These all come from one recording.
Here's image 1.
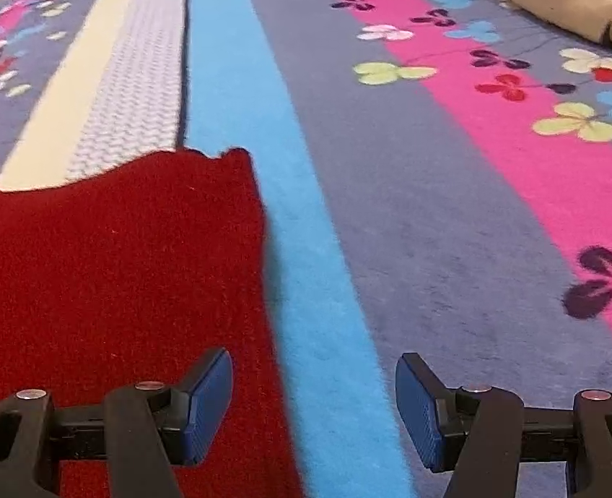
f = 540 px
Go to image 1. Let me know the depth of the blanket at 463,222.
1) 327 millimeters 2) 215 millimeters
1
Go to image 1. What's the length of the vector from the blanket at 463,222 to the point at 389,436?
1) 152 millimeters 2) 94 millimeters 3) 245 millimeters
1
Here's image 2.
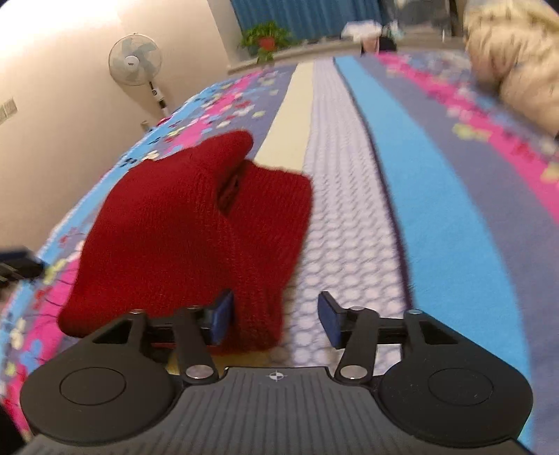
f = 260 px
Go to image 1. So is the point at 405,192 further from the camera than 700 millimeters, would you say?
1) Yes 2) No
2
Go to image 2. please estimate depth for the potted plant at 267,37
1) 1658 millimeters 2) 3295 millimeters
1
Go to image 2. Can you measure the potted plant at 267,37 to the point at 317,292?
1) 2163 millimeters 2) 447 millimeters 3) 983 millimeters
1
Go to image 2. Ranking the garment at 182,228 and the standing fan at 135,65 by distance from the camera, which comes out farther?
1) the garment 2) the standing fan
2
